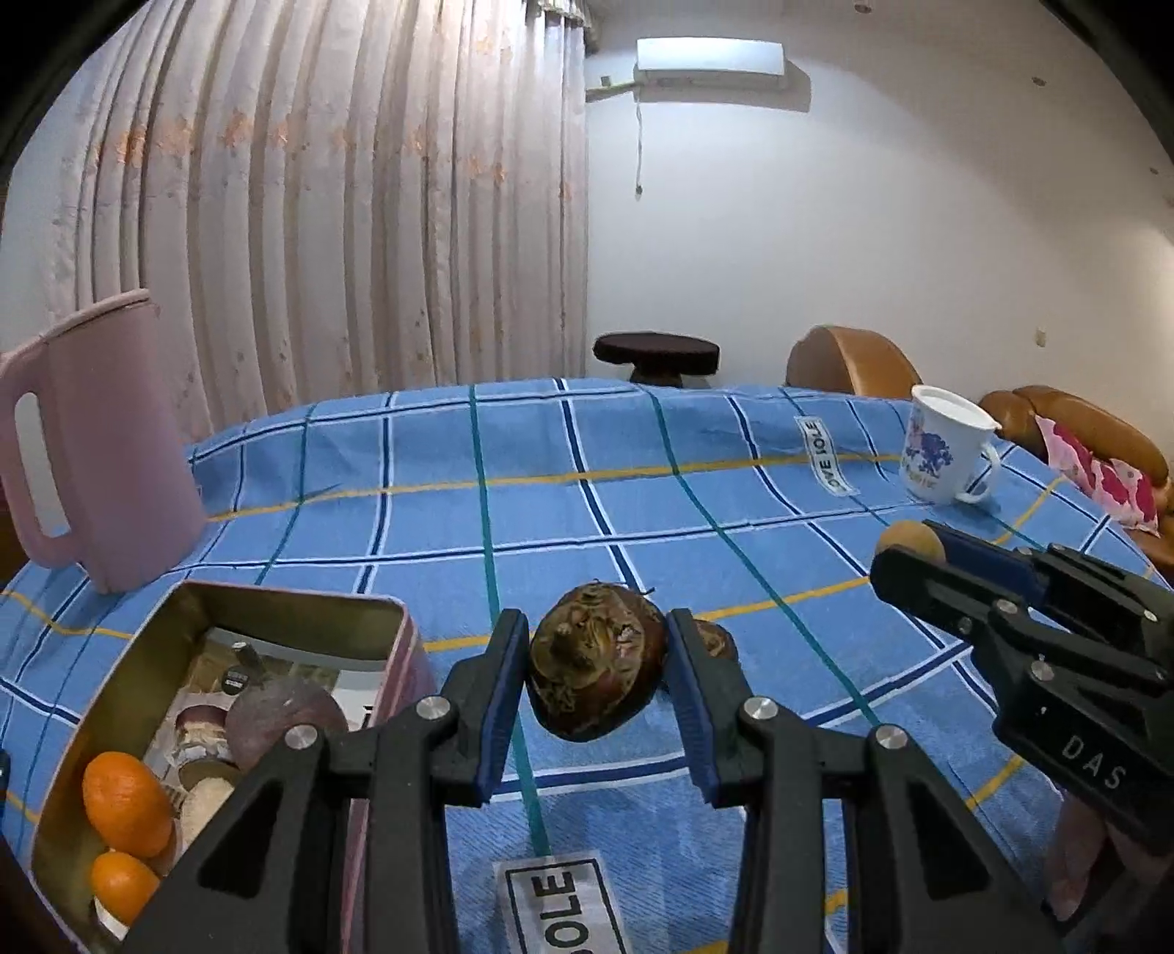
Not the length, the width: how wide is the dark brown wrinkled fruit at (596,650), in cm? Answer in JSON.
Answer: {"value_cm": 3.4}
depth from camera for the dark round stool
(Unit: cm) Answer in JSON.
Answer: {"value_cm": 197.7}
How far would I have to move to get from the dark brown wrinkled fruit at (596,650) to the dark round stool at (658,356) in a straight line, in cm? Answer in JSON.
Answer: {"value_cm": 203.0}
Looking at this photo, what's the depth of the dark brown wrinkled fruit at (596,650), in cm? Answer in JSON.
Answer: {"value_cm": 10.4}
